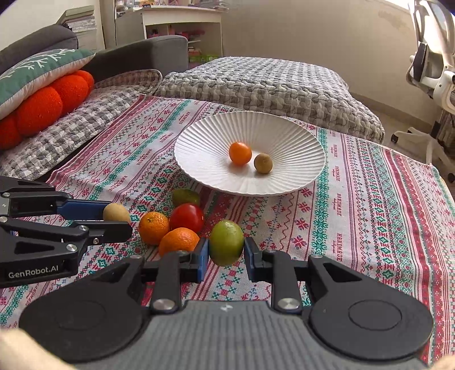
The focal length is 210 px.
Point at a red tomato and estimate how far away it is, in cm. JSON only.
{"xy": [186, 217], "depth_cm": 21.3}
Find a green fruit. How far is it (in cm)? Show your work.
Position in the image: (185, 197)
Edge pixels: (171, 197), (199, 197)
Size in the image = 199 - 171 = 28 px
True size ≈ 3.3 cm
Depth = focal length × true size / size in the image = 210 × 3.3 / 28 = 24.8 cm
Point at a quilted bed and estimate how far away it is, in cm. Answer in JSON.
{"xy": [256, 83], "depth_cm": 45.0}
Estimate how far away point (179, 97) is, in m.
0.486
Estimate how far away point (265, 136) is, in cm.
33.7
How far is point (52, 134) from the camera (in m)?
0.342
